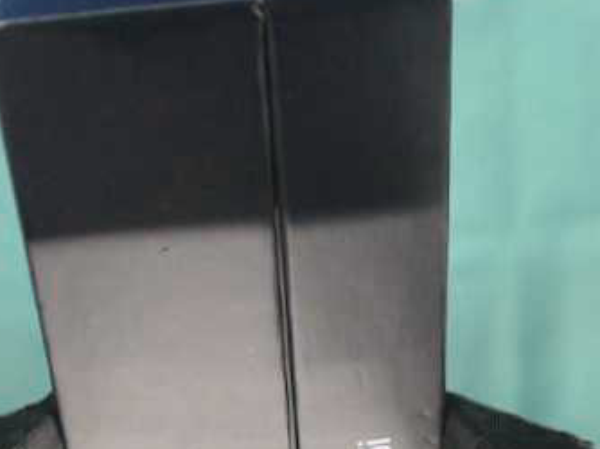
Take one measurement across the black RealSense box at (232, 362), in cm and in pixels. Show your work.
Physical size ≈ 5.0 cm
Endpoints: (51, 362), (441, 362)
Size in the image = 441 - 51 = 390 px
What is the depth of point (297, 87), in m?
0.127
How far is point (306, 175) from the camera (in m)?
0.133
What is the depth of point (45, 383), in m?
0.502
